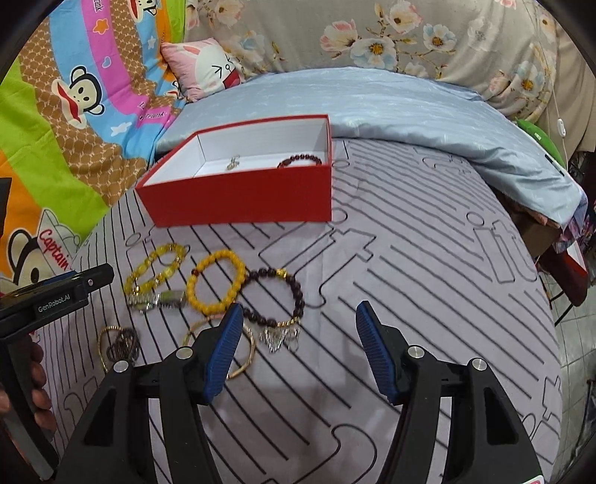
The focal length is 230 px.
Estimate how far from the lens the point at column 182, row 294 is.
18.2 cm.

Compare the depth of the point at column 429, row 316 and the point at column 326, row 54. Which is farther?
The point at column 326, row 54.

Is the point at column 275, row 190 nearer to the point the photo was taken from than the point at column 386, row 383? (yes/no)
No.

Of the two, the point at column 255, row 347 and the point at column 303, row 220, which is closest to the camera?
The point at column 255, row 347.

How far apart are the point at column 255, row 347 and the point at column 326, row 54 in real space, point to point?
120.1 cm.

